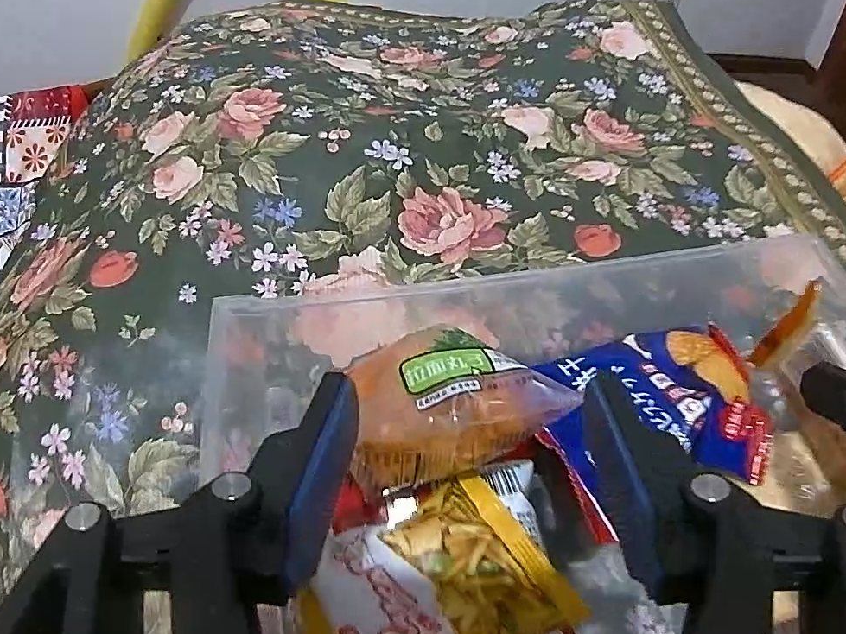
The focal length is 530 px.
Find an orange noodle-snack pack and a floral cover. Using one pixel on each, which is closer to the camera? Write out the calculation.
Orange noodle-snack pack: pixel (456, 417), depth ~ 15.1 cm
Floral cover: pixel (387, 141), depth ~ 30.5 cm
Comparison: 15.1 < 30.5
Closer: orange noodle-snack pack
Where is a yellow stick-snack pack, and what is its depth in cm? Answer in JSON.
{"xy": [473, 573], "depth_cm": 13.3}
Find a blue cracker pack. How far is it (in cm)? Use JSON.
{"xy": [690, 391], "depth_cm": 17.3}
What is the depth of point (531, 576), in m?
0.14
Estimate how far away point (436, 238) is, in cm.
27.3
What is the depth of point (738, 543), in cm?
6.4
